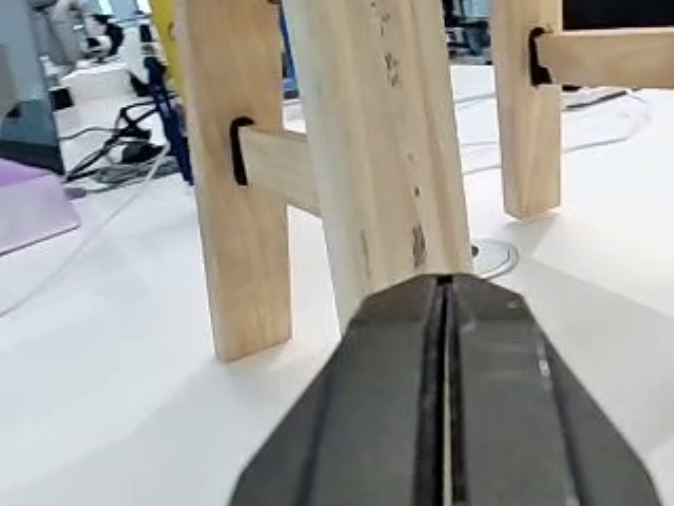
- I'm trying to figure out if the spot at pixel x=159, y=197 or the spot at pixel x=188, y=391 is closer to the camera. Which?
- The spot at pixel x=188, y=391
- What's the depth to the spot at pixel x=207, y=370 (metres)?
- 0.33 metres
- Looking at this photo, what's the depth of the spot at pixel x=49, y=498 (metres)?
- 0.27 metres
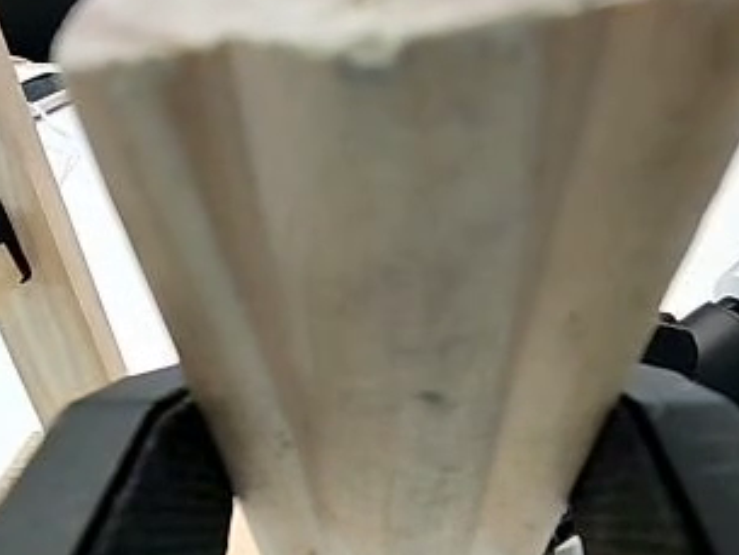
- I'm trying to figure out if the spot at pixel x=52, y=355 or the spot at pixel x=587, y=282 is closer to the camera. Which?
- The spot at pixel x=587, y=282
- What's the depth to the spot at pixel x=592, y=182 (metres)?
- 0.06 metres
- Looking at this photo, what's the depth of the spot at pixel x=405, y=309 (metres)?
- 0.06 metres
